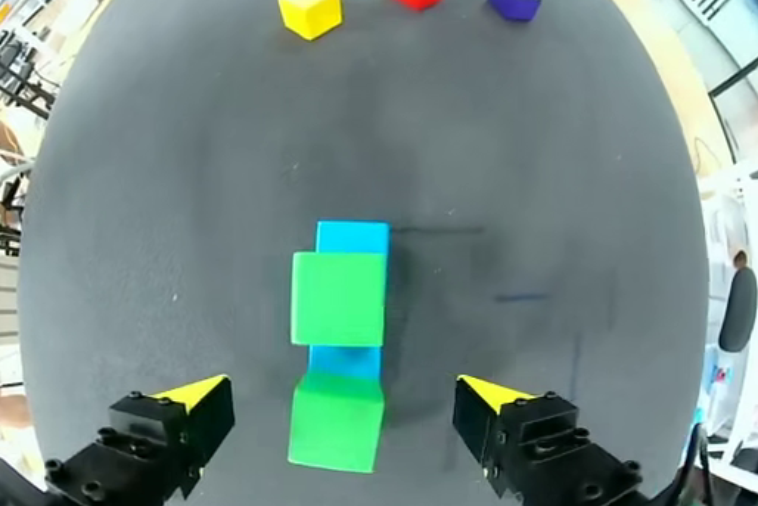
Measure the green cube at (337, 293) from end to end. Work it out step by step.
Actual size: about 2.9 cm
Edges: (336, 345), (339, 254)
Size in pixels = sqrt((339 - 336)^2 + (345 - 254)^2) = 91 px
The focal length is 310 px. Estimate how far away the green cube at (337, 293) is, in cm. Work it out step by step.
Depth = focal length * actual size / size in pixels = 310 * 2.9 / 91 = 9.9 cm
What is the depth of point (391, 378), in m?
0.154
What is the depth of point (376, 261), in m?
0.100
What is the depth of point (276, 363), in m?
0.155
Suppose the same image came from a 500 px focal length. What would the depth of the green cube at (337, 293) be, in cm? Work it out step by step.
Depth = focal length * actual size / size in pixels = 500 * 2.9 / 91 = 15.9 cm
